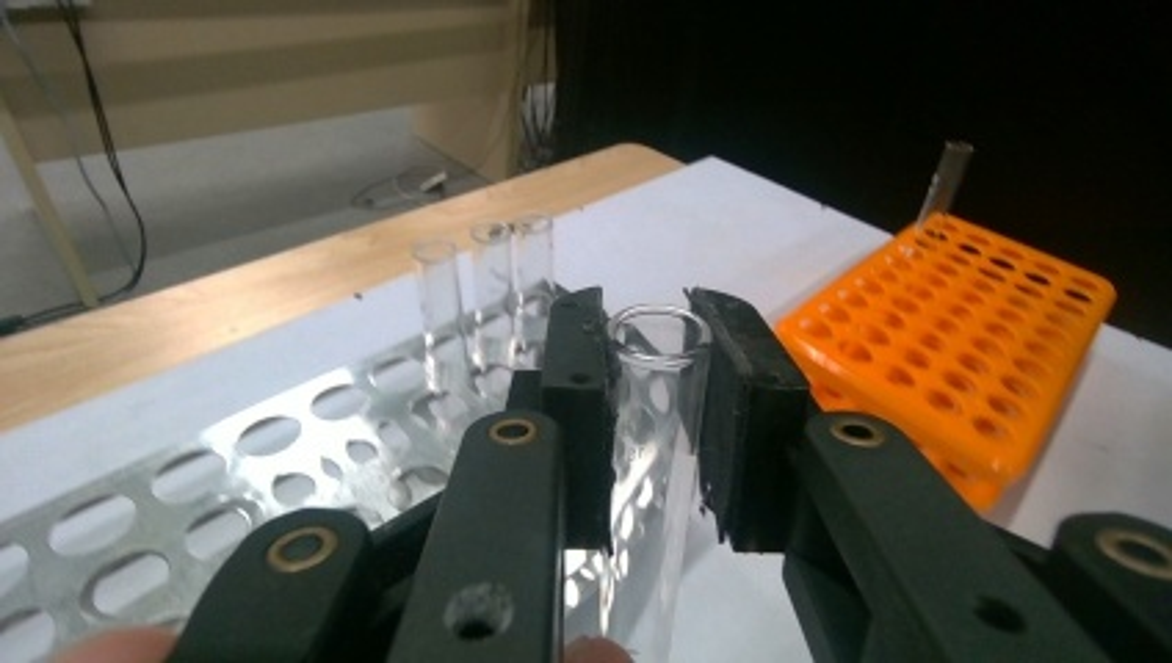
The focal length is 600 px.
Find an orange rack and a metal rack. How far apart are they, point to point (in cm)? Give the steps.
Orange rack: at (968, 332), depth: about 32.4 cm
Metal rack: at (208, 484), depth: about 17.1 cm
Gap in the image plane: about 32.0 cm
Depth gap = 32.4 - 17.1 = 15.3 cm
Total distance = sqrt(gap in the image plane^2 + depth gap^2) = sqrt(32.0^2 + 15.3^2) = 35.5 cm
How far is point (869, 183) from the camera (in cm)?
111.0
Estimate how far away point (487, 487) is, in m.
0.063
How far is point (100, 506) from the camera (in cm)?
16.5
